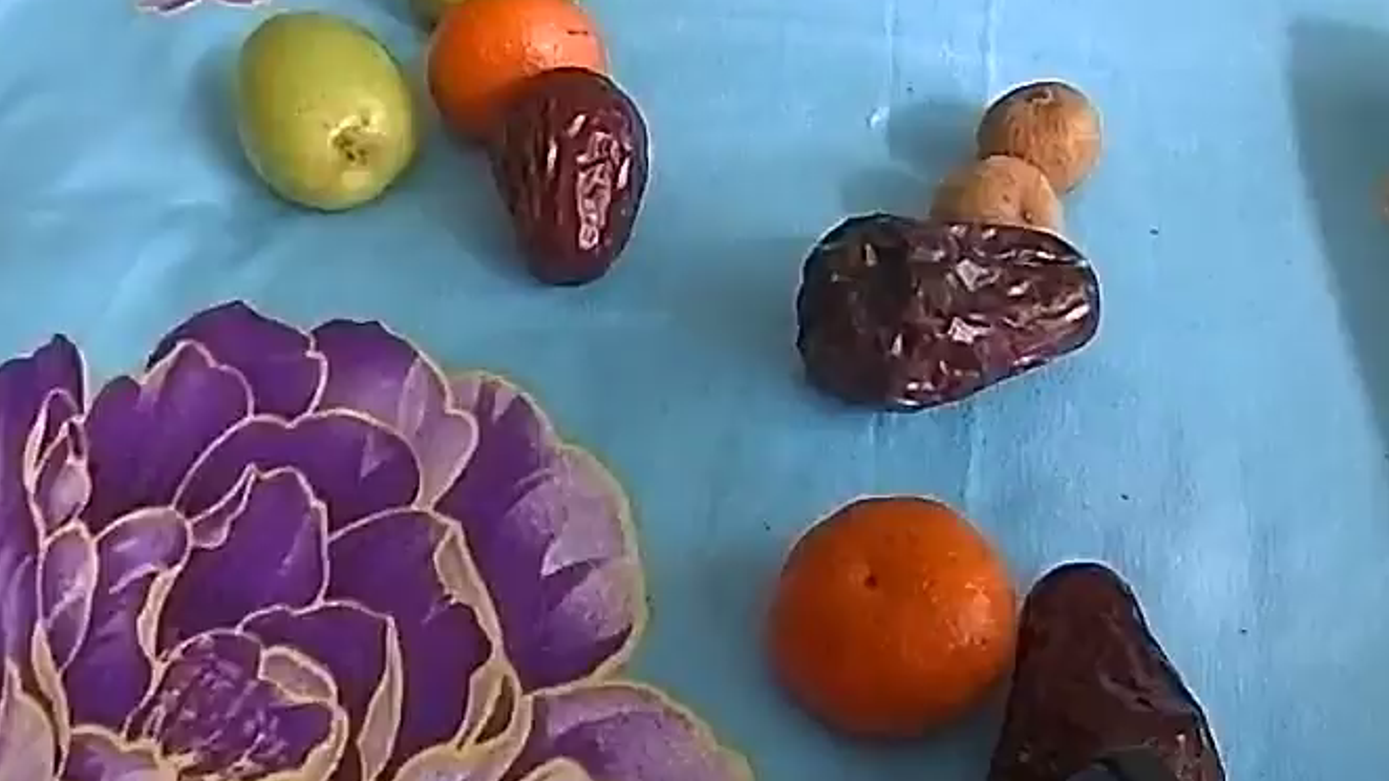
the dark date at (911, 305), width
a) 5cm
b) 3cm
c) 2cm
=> b
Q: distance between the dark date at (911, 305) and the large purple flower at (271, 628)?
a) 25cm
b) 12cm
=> b
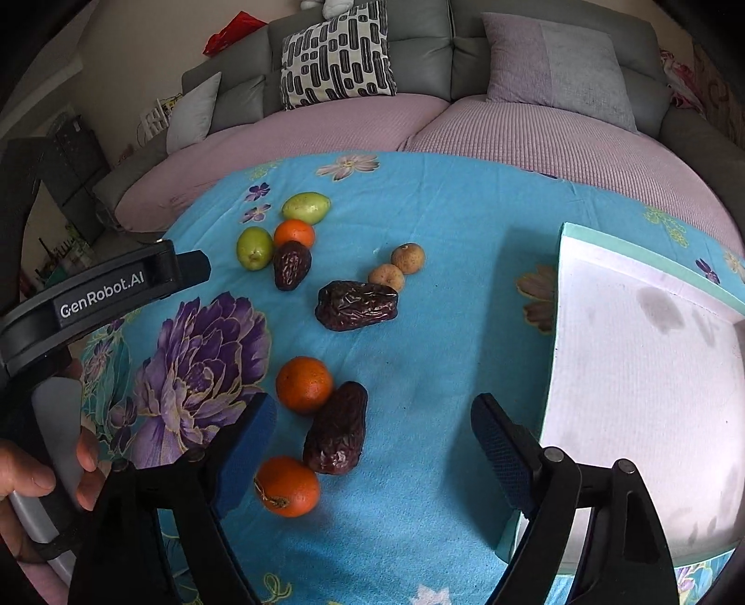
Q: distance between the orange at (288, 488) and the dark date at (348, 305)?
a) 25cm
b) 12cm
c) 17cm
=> b
